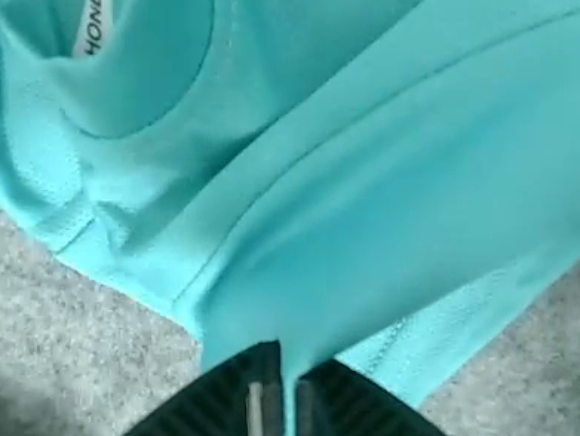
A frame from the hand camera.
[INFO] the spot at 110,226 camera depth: 15 centimeters
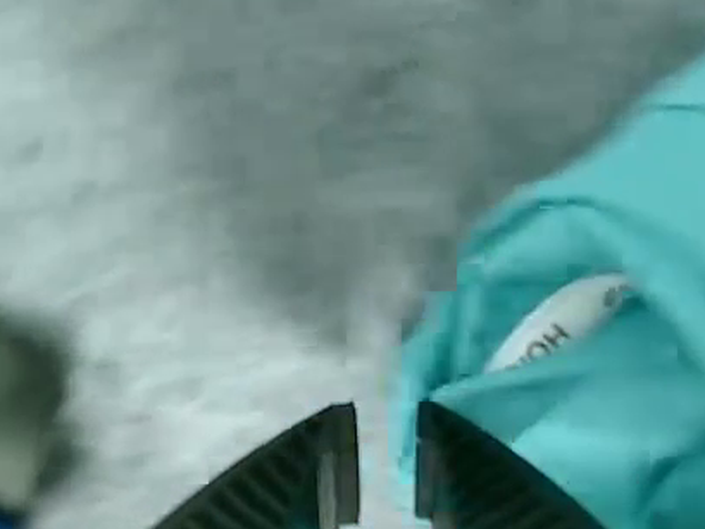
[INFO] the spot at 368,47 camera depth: 12 centimeters
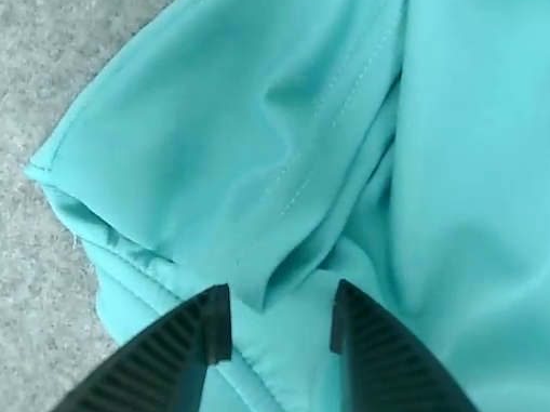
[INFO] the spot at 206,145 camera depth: 15 centimeters
